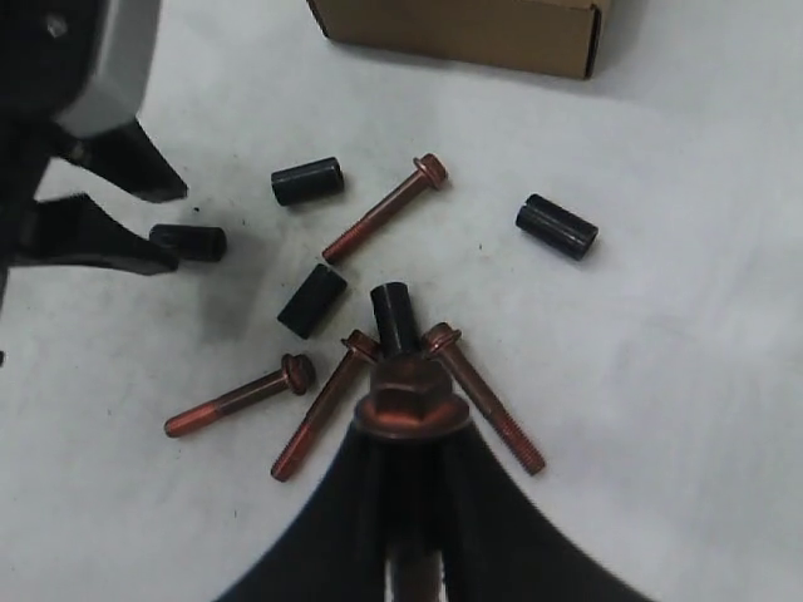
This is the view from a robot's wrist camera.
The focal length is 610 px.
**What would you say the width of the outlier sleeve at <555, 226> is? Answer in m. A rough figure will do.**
About 0.02 meters.

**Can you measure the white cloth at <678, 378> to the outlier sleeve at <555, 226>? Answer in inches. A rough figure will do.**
About 3 inches.

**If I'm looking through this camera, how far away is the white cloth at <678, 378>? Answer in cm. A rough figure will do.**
About 26 centimeters.

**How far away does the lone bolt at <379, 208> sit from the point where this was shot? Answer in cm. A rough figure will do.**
About 30 centimeters.

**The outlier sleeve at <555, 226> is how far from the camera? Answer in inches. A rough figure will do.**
About 11 inches.

